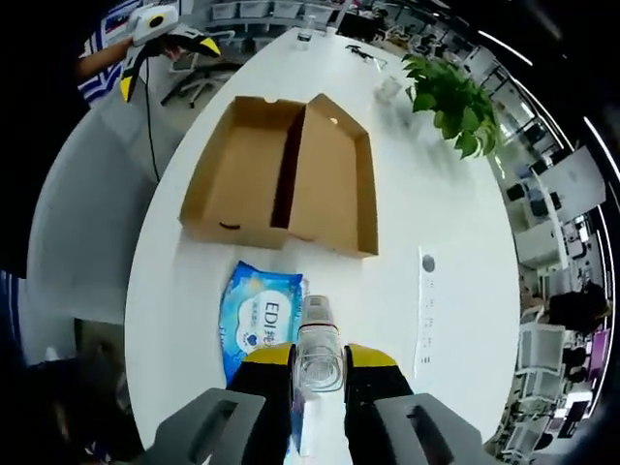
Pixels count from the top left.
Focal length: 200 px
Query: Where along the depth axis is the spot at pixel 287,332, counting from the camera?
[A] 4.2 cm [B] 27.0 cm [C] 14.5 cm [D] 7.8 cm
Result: B
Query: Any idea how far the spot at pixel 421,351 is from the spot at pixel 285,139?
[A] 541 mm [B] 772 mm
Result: A
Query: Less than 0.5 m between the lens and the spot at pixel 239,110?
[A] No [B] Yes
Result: B
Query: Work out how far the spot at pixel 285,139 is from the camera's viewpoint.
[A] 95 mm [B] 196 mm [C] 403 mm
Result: C
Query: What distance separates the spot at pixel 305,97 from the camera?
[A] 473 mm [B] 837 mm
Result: A
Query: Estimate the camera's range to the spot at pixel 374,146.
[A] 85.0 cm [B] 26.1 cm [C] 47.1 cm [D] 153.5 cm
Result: C
